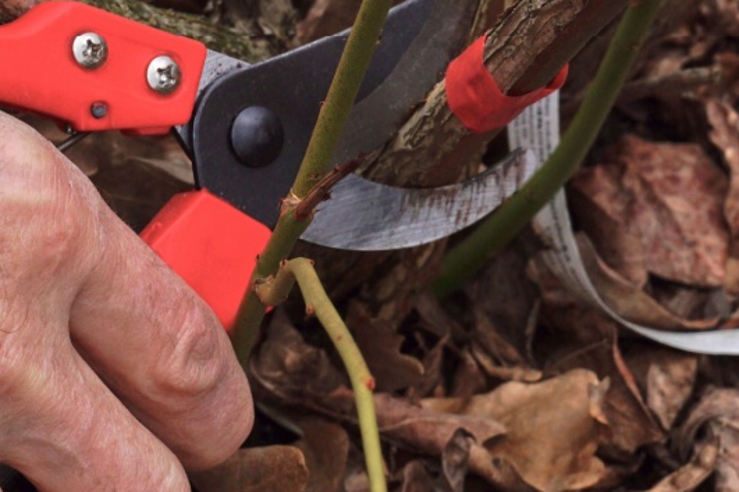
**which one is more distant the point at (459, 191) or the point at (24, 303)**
The point at (459, 191).

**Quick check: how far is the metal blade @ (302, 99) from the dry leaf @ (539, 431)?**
135 mm.

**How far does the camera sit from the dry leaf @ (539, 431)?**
578 mm.

